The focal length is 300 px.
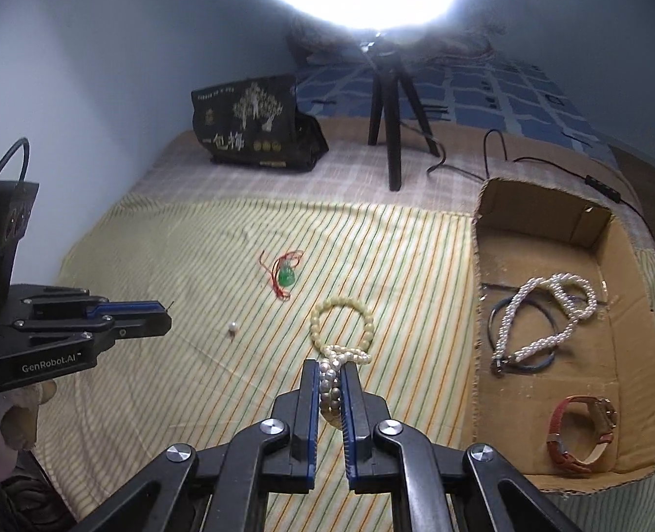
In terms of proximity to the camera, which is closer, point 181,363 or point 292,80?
point 181,363

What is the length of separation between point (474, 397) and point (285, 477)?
0.404 ft

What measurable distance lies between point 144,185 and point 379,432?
2.112 ft

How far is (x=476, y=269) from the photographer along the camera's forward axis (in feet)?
0.63

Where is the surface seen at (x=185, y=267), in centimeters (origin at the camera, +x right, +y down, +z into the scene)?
(-17.6, -0.1, 34.4)

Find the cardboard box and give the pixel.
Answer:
(634,341)

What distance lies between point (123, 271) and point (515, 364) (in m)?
0.48

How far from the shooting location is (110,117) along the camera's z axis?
0.45 m

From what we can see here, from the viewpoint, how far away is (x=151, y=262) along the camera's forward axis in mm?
362

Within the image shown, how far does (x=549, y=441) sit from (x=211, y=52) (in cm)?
100.3

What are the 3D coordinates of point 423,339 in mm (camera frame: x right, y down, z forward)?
(79, 59, 231)

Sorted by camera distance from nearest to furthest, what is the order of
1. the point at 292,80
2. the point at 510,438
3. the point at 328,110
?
the point at 510,438, the point at 292,80, the point at 328,110

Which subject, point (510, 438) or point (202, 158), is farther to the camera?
point (202, 158)

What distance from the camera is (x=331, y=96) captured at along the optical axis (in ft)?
2.17

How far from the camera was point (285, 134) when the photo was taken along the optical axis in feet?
1.27

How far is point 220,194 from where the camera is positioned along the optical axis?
1.414 feet

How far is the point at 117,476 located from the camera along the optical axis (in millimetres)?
185

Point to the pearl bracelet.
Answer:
[339, 365]

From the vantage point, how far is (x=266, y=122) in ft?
1.30
